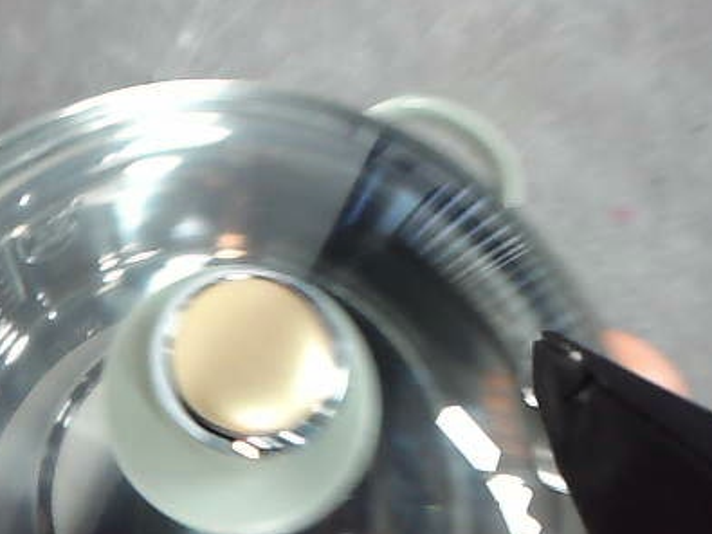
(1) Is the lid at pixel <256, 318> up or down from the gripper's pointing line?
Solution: down
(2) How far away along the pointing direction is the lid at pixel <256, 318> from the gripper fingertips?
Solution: 63 mm
